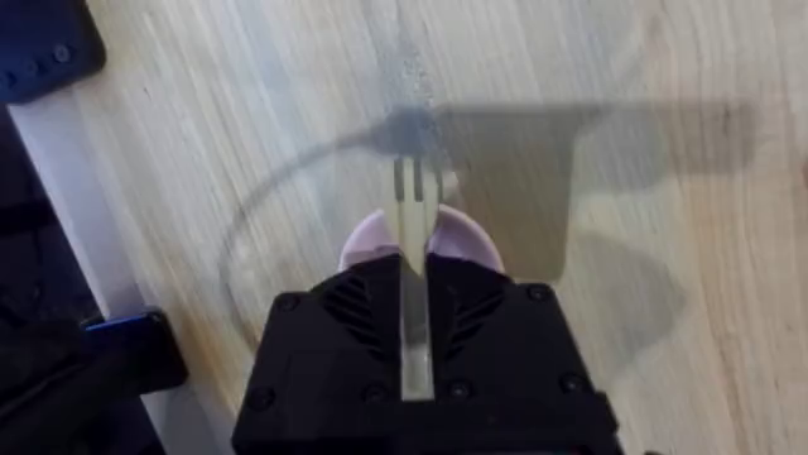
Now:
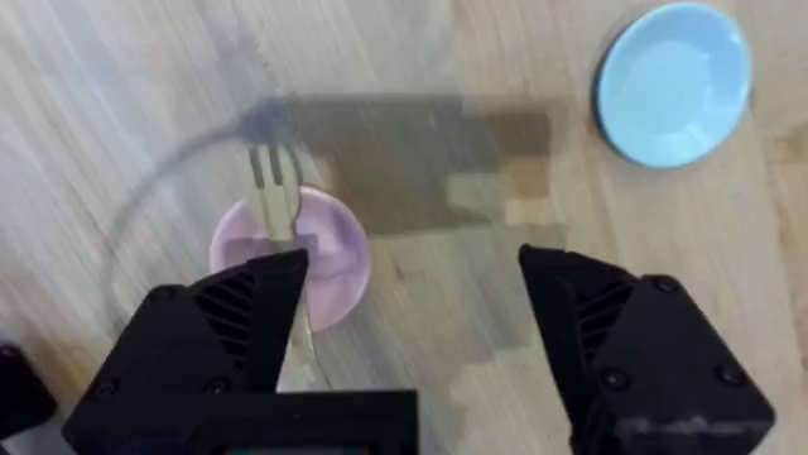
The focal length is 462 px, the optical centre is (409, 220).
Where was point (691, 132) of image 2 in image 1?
out of view
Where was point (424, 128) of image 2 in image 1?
[587, 155]
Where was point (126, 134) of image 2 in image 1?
[281, 131]
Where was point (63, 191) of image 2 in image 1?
[220, 179]
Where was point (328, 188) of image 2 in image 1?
[467, 208]
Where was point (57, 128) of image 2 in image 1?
[224, 119]
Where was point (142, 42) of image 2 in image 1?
[308, 43]
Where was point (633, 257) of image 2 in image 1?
out of view
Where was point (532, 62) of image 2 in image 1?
[737, 89]
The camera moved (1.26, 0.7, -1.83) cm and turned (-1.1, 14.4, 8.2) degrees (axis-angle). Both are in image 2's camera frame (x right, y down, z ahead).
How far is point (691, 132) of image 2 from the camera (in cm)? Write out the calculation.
Match in image 1: out of view, so can't triangulate
Depth ~ 24.2 cm
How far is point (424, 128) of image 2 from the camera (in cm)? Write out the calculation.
Match in image 1: (587, 155)
Lens distortion: small
With the camera's turn undone = (587, 155) rotated by (1.1, -14.4, -8.2) degrees = (453, 135)
Shift in x = 453 - 424 = 29 px
Pixels from centre = 453 - 409 = 44 px
Depth = (focal length * move right - pixels from centre * move ahead) / shift = (462 * 1.26 - 44 * (-1.83)) / 29 = (582.12 - (-80.52)) / 29 = 662.64 / 29 = 22.8 cm
